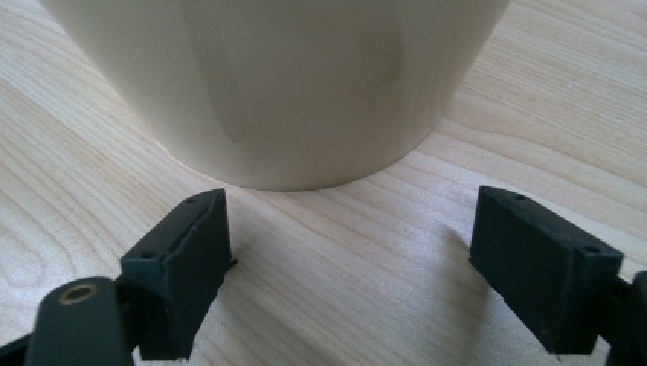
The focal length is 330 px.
the spot at column 377, row 226 depth value (inches) = 4.2
range to the spot at column 601, row 159 (inches) = 4.7
the spot at column 191, row 199 camera range (inches) = 3.1
